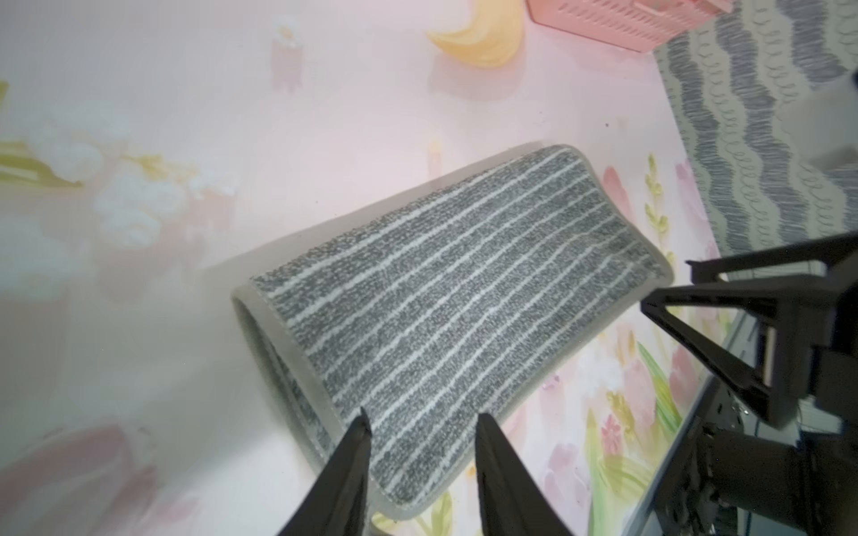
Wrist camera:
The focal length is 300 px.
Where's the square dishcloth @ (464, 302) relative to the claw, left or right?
right

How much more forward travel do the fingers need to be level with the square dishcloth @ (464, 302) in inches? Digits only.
3.4

